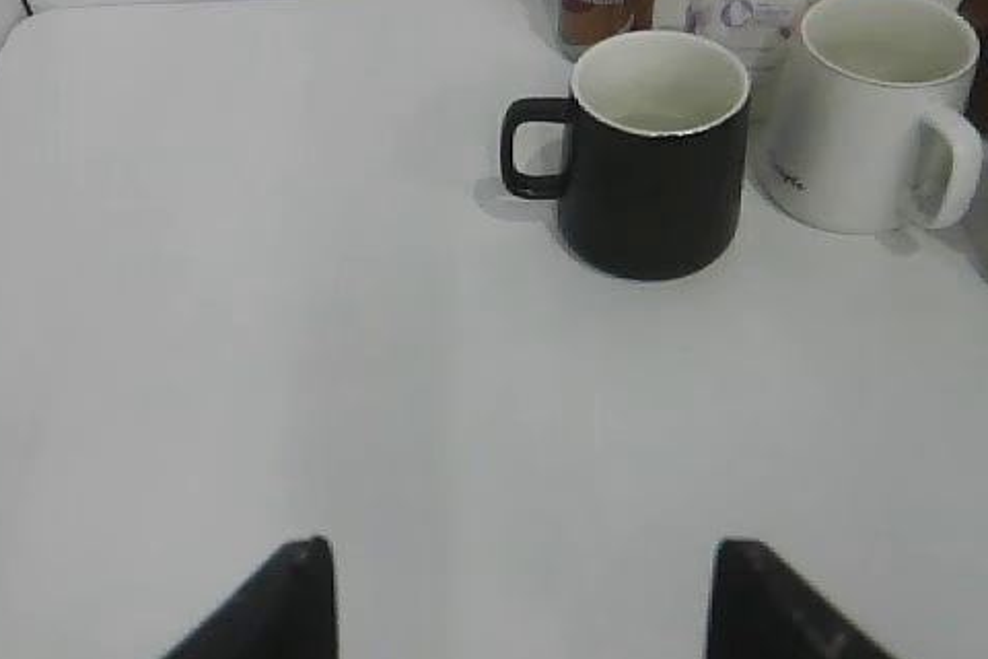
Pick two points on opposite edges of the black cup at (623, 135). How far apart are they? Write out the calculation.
Real size ~ 11.6 cm
Endpoints: (611, 274), (633, 34)
Apparent size = sqrt((633 - 611)**2 + (274 - 34)**2) = 241 px
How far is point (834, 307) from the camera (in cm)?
47.2
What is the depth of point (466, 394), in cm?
44.1
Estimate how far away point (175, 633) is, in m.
0.368
